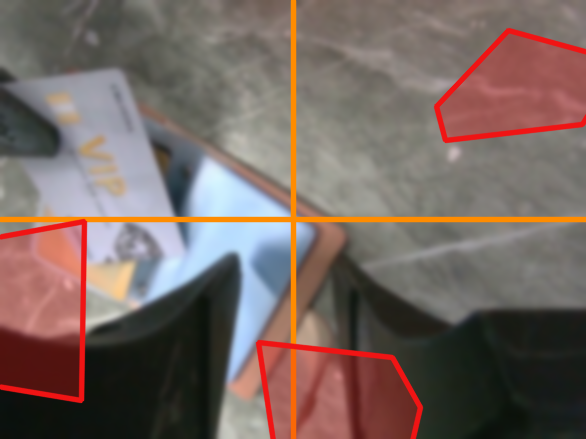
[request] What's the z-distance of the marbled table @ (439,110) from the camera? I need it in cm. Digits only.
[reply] 12.8
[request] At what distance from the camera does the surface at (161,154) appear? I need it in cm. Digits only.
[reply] 16.2
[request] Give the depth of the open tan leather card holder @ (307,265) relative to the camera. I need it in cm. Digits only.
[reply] 14.9
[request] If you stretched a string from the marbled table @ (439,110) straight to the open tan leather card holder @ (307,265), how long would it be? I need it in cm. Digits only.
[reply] 7.8
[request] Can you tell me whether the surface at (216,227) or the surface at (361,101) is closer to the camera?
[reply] surface at (361,101)
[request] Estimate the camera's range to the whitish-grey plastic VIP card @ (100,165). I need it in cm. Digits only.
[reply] 14.7
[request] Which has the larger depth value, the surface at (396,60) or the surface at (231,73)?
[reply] surface at (231,73)
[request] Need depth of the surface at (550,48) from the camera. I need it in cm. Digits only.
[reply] 11.3
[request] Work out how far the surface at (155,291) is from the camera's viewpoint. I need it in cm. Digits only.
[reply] 18.0
